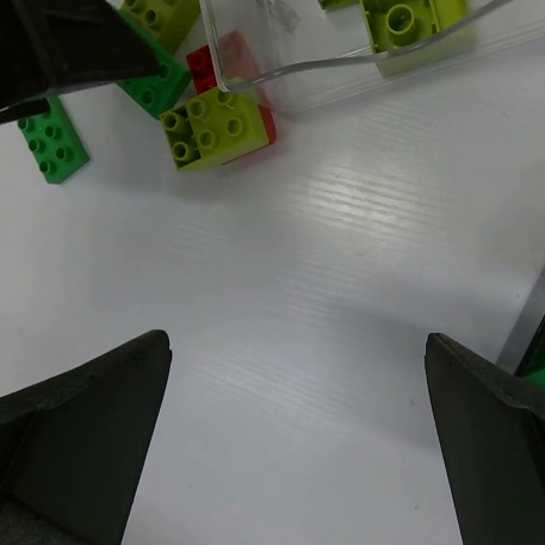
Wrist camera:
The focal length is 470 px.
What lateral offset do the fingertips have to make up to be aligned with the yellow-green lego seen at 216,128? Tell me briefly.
Estimate: 4.4 centimeters to the left.

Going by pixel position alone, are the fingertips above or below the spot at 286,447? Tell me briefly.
The fingertips appear above the spot at 286,447 in the image.

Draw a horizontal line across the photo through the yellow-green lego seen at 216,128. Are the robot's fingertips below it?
Yes.

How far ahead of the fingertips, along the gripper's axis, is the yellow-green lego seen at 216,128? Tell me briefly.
12.9 centimeters along the approach axis.

